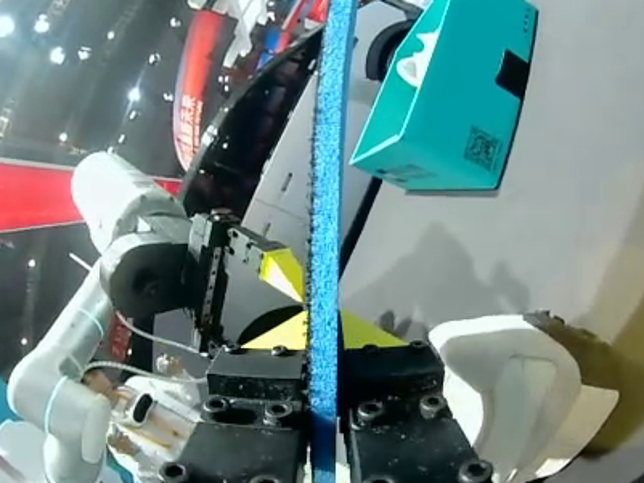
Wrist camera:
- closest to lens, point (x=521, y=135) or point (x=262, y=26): point (x=521, y=135)
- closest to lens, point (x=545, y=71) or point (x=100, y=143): point (x=545, y=71)
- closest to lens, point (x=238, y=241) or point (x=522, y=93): point (x=238, y=241)
